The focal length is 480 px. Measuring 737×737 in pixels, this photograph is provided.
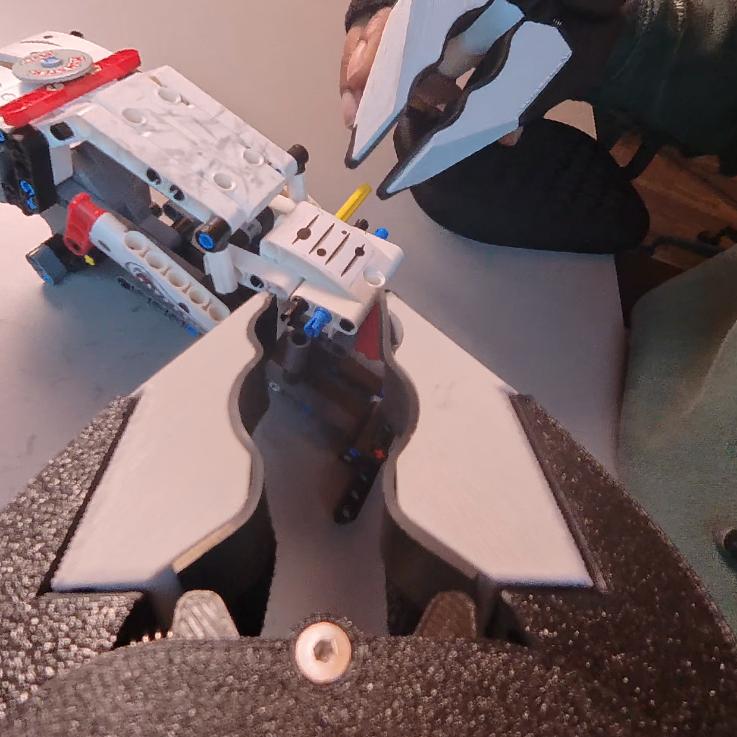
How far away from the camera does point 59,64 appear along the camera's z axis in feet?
0.461

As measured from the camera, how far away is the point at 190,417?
0.288 feet

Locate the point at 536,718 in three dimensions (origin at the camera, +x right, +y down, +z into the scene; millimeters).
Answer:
(16, 34, 50)

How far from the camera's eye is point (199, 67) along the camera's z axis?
297 mm

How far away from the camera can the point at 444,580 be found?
0.234 ft

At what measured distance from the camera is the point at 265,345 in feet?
0.357

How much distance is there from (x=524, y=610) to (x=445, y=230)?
0.259 meters

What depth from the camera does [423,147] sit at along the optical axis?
0.181m

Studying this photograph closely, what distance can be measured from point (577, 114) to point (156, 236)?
42.1cm

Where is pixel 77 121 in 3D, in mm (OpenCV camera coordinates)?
(-85, -72, 130)

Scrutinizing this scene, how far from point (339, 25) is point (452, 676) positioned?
460mm

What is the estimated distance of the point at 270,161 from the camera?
0.149 m

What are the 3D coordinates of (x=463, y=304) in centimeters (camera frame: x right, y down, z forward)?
(5.0, -3.7, 26.7)

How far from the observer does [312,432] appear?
199mm

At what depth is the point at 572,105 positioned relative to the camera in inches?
17.52

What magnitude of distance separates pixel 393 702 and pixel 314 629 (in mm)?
11
